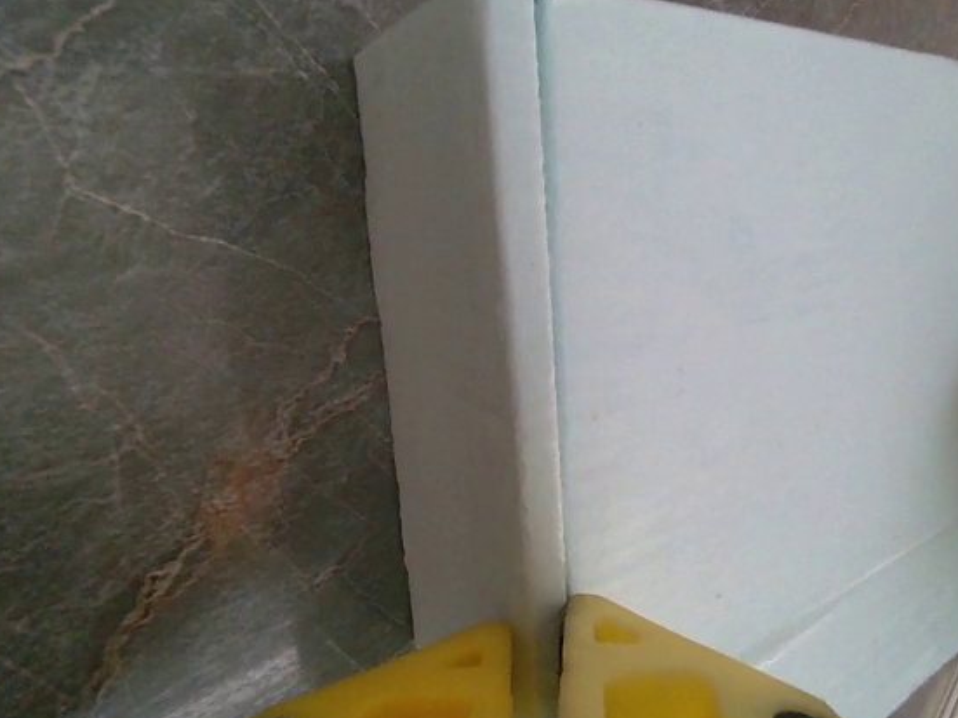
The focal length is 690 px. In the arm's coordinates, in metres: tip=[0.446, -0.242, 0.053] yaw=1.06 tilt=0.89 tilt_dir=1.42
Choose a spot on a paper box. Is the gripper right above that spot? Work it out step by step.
Paper box: pixel (760, 348)
Going straight down, the gripper lands at: (424, 586)
Gap right in the image ≈ 0.041 m
Gap up in the image ≈ 0.037 m
Image right, in the arm's axes = (cos(yaw), sin(yaw)) = (cos(1.06), sin(1.06)) = (0.489, 0.872)
Image up, in the arm's axes = (-sin(yaw), cos(yaw)) = (-0.872, 0.489)
Move = gap right × image right + gap up × image up = 0.041 × (0.489, 0.872) + 0.037 × (-0.872, 0.489) = (-0.012, 0.054) m
Target = tip + move = (0.446, -0.242) + (-0.012, 0.054) = (0.434, -0.188) m
Length of the move = √((-0.012)² + 0.054²) = 0.055 m
Lined up (within 0.02 m)? 0.055 ≥ 0.02, so no
